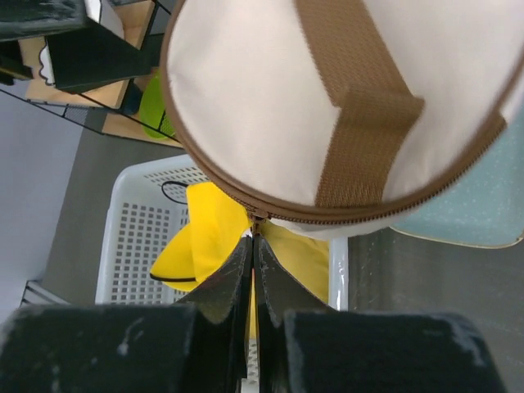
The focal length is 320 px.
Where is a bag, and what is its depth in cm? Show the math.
Pixel: (333, 114)
Opposite edges: (170, 119), (510, 119)
Apparent span = 510 - 170 = 340 px
Real span: about 13.9 cm
Depth = focal length * real span / apparent span = 320 * 13.9 / 340 = 13.1 cm
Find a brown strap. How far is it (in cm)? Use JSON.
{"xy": [363, 81], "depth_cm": 12.2}
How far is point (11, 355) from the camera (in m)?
0.03
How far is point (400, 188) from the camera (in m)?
0.12
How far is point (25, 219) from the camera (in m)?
0.73
